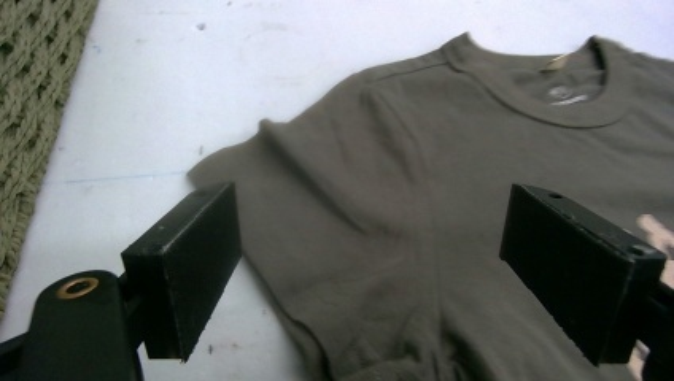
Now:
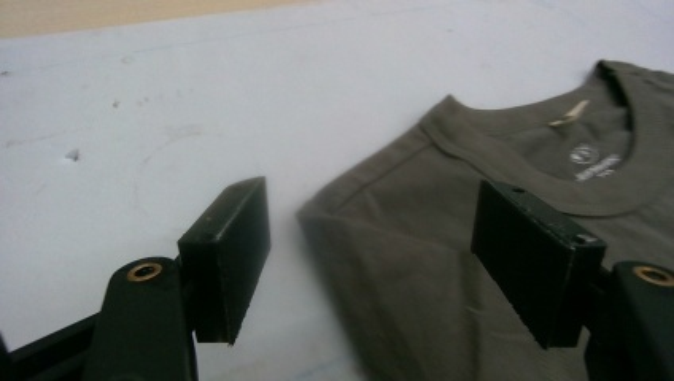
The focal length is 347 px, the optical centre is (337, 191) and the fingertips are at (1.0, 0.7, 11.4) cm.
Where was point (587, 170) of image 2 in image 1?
[560, 101]
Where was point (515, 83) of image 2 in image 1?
[520, 41]
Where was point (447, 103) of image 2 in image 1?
[463, 37]
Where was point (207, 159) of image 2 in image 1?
[288, 44]
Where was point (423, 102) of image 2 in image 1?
[446, 39]
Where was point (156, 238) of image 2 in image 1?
[253, 78]
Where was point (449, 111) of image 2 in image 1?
[463, 43]
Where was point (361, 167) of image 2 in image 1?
[395, 64]
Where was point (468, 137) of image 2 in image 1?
[474, 60]
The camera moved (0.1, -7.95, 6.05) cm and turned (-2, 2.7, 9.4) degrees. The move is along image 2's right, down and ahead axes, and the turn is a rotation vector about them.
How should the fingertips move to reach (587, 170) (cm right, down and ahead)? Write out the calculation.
Match in image 1: (560, 101)
Lens distortion: small
With the camera's turn undone = (560, 101) rotated by (2, -2.7, -9.4) degrees = (522, 57)
Shift in y = 57 - 170 = -113 px
Pixels from centre = 57 - 191 = -134 px
Depth = (focal length * move down - pixels from centre * move ahead) / shift = (347 * (-7.95) - (-134) * 6.05) / (-113) = (-2758.65 - (-810.7)) / (-113) = -1947.95 / (-113) = 17.2 cm
Right of the camera = (x - centre x) * depth / focal length = (587 - 337) * 17.2 / 347 = 12.4 cm
Down from the camera = (y - centre y) * depth / focal length = (170 - 191) * 17.2 / 347 = -1.0 cm
Offset = (right, down, depth) - fingertips = (12.4, -1.0, 17.2) - (1.0, 0.7, 11.4) = (11.4, -1.7, 5.8) cm
Between the fingers? no
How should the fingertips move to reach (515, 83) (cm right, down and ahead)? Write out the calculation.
Match in image 1: (520, 41)
Lens distortion: small
With the camera's turn undone = (520, 41) rotated by (2, -2.7, -9.4) degrees = (475, 3)
Shift in y = 3 - 83 = -80 px
Pixels from centre = 3 - 191 = -188 px
Depth = (focal length * move down - pixels from centre * move ahead) / shift = (347 * (-7.95) - (-188) * 6.05) / (-80) = (-2758.65 - (-1137.4)) / (-80) = -1621.25 / (-80) = 20.3 cm
Right of the camera: about 10.6 cm
Down from the camera: about -6.4 cm
Offset = (right, down, depth) - fingertips = (10.6, -6.4, 20.3) - (1.0, 0.7, 11.4) = (9.6, -7.1, 8.9) cm
Between the fingers? no
